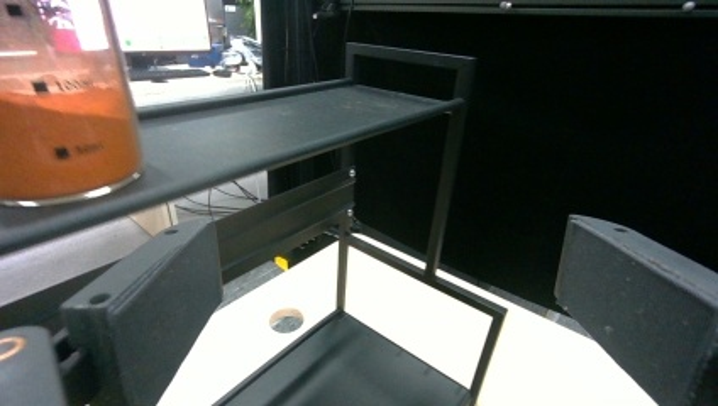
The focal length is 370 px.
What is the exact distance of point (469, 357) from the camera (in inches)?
18.71

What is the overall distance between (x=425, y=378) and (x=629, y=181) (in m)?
0.685

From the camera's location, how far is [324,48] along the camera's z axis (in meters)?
1.109

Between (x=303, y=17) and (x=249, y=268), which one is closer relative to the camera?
(x=249, y=268)

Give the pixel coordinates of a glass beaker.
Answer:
(60, 110)

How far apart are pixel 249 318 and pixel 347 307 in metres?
0.141

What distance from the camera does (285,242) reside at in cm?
32.7

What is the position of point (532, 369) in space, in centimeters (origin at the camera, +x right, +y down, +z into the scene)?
(22.0, 21.1, 46.4)

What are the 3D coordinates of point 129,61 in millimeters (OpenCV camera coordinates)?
(-1065, -659, 1693)

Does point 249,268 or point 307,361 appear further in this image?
point 307,361

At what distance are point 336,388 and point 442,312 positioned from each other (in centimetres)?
20.5

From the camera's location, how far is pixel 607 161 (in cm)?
82.4

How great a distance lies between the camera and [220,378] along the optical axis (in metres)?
0.425

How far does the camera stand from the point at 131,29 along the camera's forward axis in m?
1.642

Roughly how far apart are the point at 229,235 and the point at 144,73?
1.766 meters

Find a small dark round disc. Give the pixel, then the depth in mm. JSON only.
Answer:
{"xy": [285, 320], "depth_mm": 510}

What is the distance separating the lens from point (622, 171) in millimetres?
809

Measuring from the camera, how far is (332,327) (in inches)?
19.64

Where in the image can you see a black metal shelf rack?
(280, 127)

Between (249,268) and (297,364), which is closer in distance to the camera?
(249,268)
